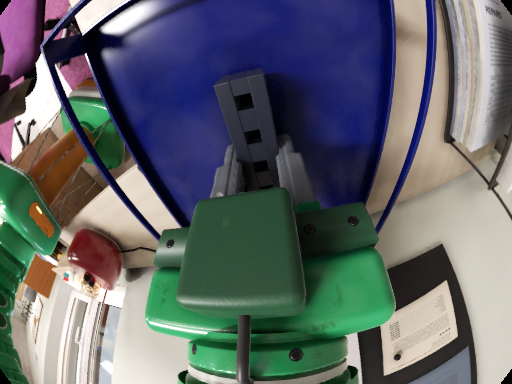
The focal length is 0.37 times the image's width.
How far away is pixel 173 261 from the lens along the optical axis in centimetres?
7.0

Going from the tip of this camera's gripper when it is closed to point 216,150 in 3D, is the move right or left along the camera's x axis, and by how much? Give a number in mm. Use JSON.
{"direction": "left", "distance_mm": 43}

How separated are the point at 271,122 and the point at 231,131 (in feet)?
0.087

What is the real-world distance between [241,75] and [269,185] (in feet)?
0.312

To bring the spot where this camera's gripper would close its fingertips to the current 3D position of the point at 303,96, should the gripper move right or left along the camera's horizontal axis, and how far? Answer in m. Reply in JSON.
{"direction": "right", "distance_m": 0.036}

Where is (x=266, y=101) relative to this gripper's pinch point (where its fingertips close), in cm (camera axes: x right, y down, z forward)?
(0.2, -2.1, -5.2)

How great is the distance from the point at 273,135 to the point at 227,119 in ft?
0.104

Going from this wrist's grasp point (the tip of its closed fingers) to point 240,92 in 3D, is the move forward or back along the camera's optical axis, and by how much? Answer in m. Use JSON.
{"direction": "back", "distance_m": 0.057}

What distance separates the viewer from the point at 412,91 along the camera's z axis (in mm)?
171

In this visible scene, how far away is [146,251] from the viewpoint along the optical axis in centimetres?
47.4

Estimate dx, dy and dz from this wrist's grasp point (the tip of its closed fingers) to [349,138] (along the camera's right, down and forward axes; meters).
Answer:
(0.090, -0.021, 0.012)

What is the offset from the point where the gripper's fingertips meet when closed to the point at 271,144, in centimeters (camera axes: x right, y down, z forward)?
(0.6, 0.1, -3.1)

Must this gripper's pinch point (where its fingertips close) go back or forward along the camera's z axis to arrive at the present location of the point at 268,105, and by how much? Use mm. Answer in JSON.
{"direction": "back", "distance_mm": 51}

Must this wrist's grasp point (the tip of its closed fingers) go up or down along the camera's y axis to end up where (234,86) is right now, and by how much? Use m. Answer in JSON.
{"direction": "up", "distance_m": 0.028}

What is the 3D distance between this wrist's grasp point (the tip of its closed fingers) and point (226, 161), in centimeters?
3.6

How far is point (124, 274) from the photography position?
613 millimetres

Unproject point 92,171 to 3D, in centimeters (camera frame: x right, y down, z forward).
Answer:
(-136.2, -17.1, 113.6)

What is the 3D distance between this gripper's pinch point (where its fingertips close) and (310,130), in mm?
53

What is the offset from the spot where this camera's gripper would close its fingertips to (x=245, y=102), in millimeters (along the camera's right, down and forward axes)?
(-11, -28, -38)

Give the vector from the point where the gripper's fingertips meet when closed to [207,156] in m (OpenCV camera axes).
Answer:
(-0.053, -0.003, 0.027)
